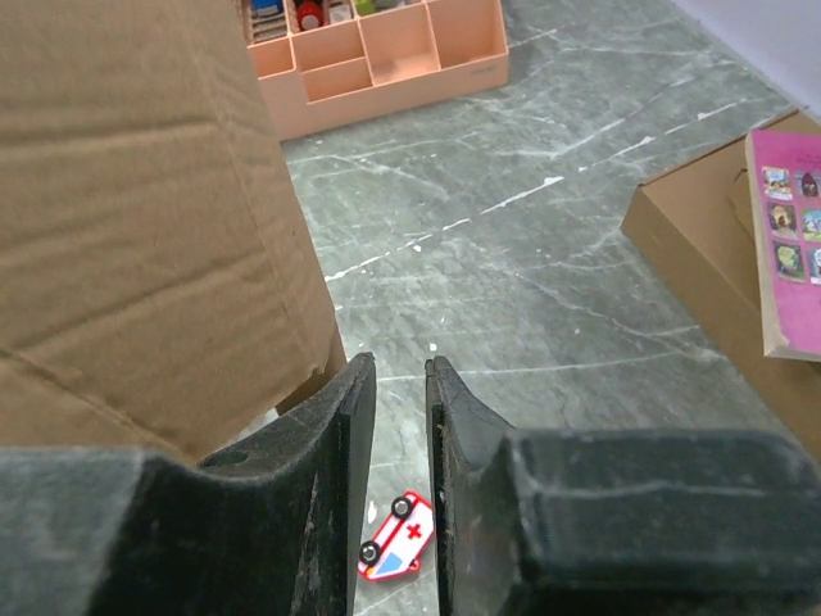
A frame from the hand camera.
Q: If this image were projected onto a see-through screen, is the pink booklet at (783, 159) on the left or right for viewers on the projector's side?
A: right
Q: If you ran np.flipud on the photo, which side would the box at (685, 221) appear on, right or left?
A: right
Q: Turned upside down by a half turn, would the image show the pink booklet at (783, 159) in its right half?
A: no
